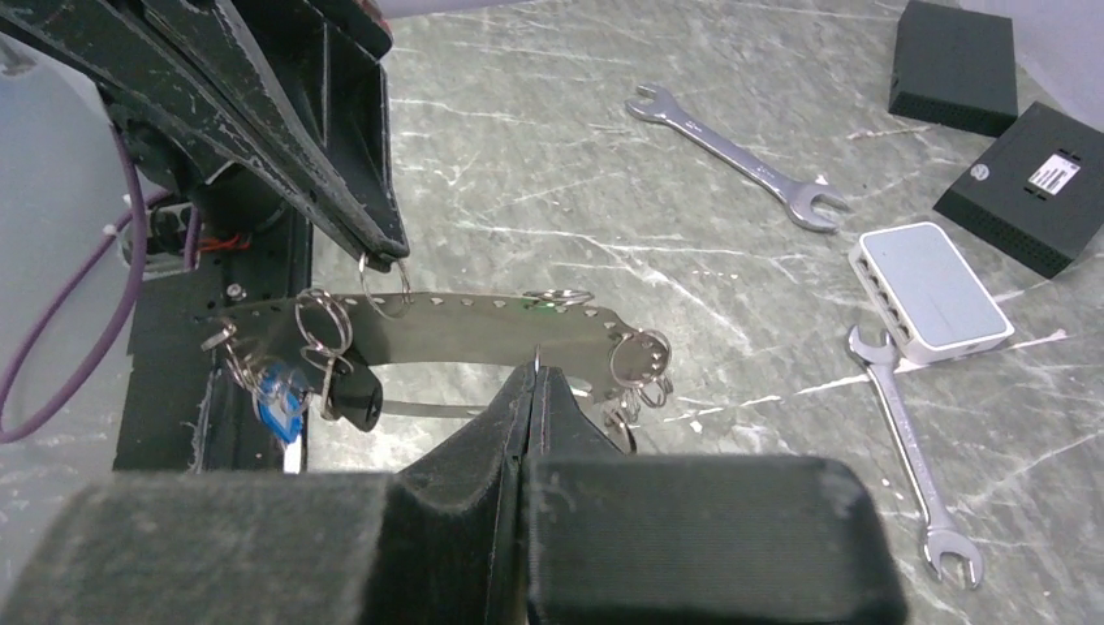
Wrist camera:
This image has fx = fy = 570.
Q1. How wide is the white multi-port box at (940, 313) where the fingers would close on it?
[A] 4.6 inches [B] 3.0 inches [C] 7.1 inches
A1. [B] 3.0 inches

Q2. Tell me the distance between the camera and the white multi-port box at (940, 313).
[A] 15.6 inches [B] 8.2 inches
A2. [A] 15.6 inches

